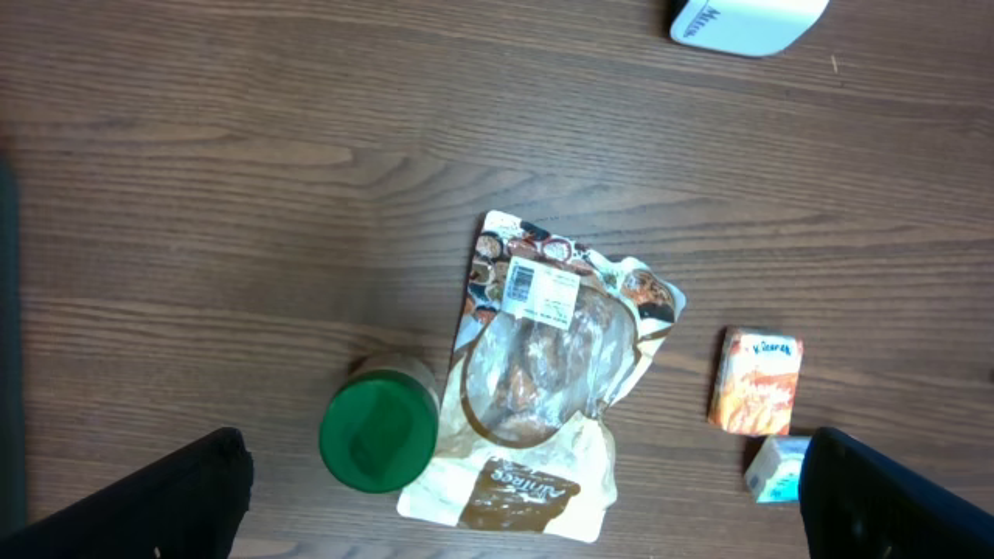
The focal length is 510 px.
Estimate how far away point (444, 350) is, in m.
0.367
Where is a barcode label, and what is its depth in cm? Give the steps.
Location: (544, 286)
Edge pixels: (507, 284), (575, 302)
Apparent size = √((575 − 507)² + (302 − 284)²) = 70 px
Physical size ≈ 4.7 cm
Distance = focal length × physical size ÷ apparent size = 510 × 4.7 ÷ 70 = 34.2 cm
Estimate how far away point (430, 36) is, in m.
0.357
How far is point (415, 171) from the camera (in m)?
0.360
